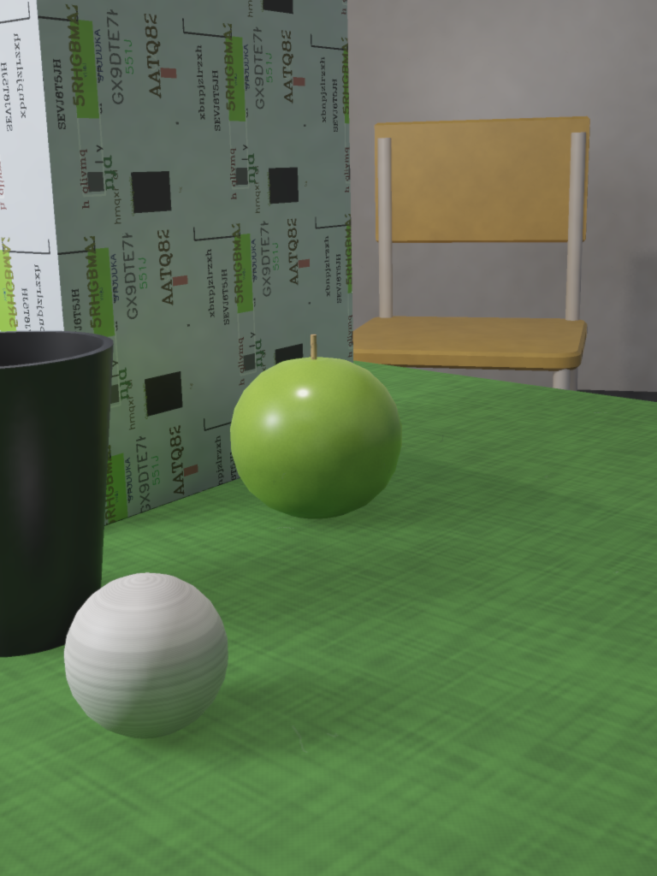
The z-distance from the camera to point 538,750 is 277 mm.
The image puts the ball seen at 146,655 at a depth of 266 mm.
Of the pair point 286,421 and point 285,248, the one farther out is point 285,248.
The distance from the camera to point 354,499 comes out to 440 mm.
